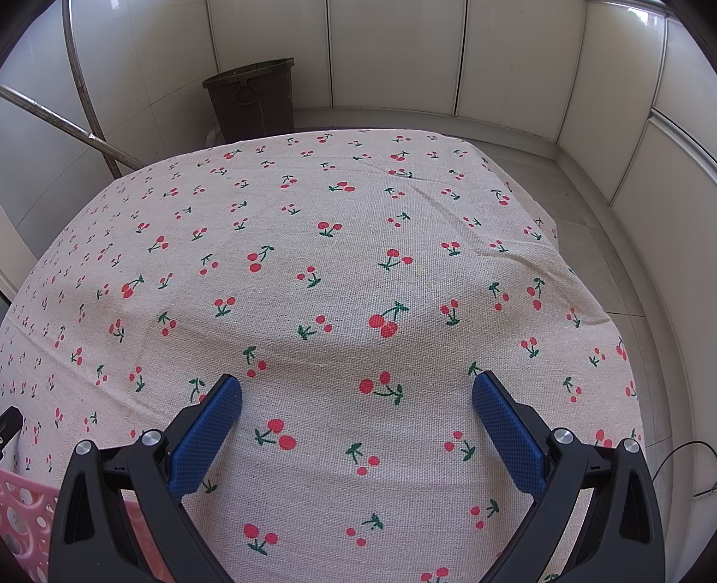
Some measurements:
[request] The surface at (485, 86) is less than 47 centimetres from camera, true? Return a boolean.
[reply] False
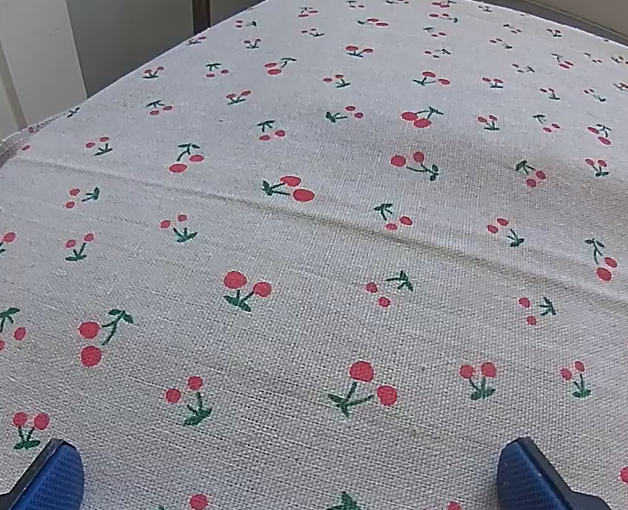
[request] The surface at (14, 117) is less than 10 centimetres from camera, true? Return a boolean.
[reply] False
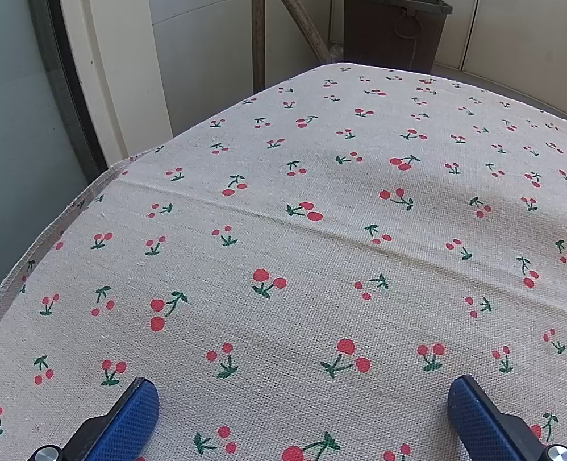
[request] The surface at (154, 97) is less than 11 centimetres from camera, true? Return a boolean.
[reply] False
